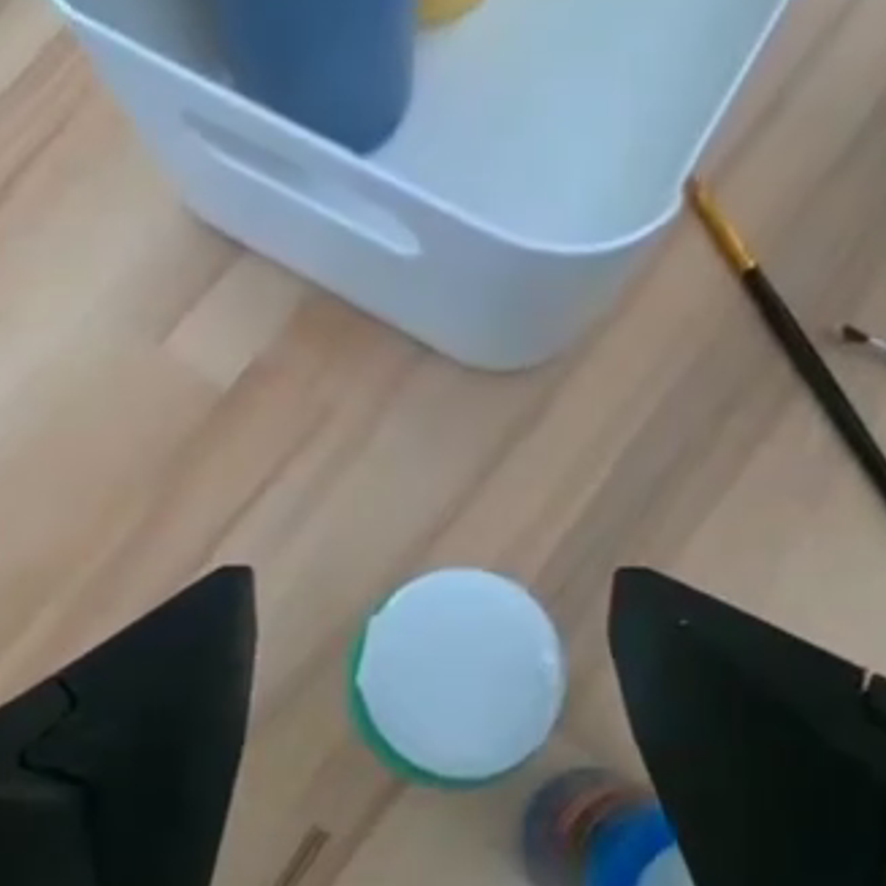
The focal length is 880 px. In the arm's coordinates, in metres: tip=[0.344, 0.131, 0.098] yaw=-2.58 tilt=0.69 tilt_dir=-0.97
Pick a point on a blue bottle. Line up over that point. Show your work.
Blue bottle: pixel (638, 862)
Spot straight below the gripper: (437, 622)
Offset right in the image ≈ 0.031 m
Offset up in the image ≈ -0.032 m
Image right, in the arm's axes = (cos(yaw), sin(yaw)) = (cos(-2.58), sin(-2.58)) = (-0.846, -0.533)
Image up, in the arm's axes = (-sin(yaw), cos(yaw)) = (0.533, -0.846)
Move = offset right × image right + offset up × image up = 0.031 × (-0.846, -0.533) + (-0.032) × (0.533, -0.846) = (-0.043, 0.011) m
Goal = tip + move = (0.344, 0.131) + (-0.043, 0.011) = (0.301, 0.142) m
Length of the move = √((-0.043)² + 0.011²) = 0.044 m
Lined up before moving (within 0.02 m)? 0.044 ≥ 0.02, so no
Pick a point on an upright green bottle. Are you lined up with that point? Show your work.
Upright green bottle: pixel (459, 676)
Spot straight below the gripper: (437, 622)
Offset right in the image ≈ 0.002 m
Offset up in the image ≈ -0.007 m
Image right, in the arm's axes = (cos(yaw), sin(yaw)) = (cos(-2.58), sin(-2.58)) = (-0.846, -0.533)
Image up, in the arm's axes = (-sin(yaw), cos(yaw)) = (0.533, -0.846)
Move = offset right × image right + offset up × image up = 0.002 × (-0.846, -0.533) + (-0.007) × (0.533, -0.846) = (-0.005, 0.005) m
Goal = tip + move = (0.344, 0.131) + (-0.005, 0.005) = (0.339, 0.136) m
Length of the move = √((-0.005)² + 0.005²) = 0.007 m
Lined up (within 0.02 m)? 0.007 < 0.02, so yes
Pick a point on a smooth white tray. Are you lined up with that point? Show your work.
Smooth white tray: pixel (540, 153)
Spot straight below the gripper: (437, 622)
Offset right in the image ≈ 0.036 m
Offset up in the image ≈ 0.142 m
Image right, in the arm's axes = (cos(yaw), sin(yaw)) = (cos(-2.58), sin(-2.58)) = (-0.846, -0.533)
Image up, in the arm's axes = (-sin(yaw), cos(yaw)) = (0.533, -0.846)
Move = offset right × image right + offset up × image up = 0.036 × (-0.846, -0.533) + 0.142 × (0.533, -0.846) = (0.045, -0.139) m
Goal = tip + move = (0.344, 0.131) + (0.045, -0.139) = (0.389, -0.008) m
Length of the move = √(0.045² + (-0.139)²) = 0.146 m
Lined up (within 0.02 m)? 0.146 ≥ 0.02, so no
